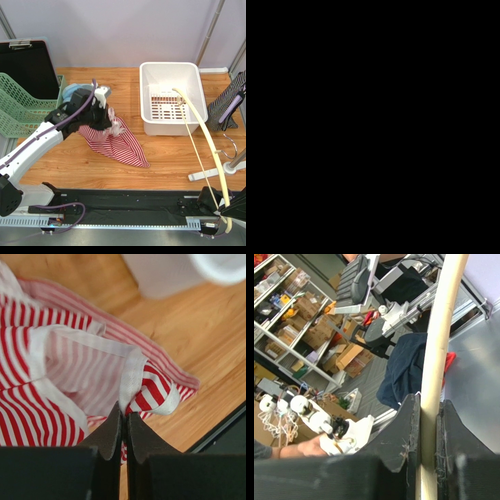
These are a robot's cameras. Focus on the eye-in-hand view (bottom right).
The surface at (321,263) sits 5.34 m from the camera.
distance from the surface at (401,298) to the surface at (460,339) is roughly 0.69 m
The surface at (276,337) lies at roughly 4.33 m from the camera.
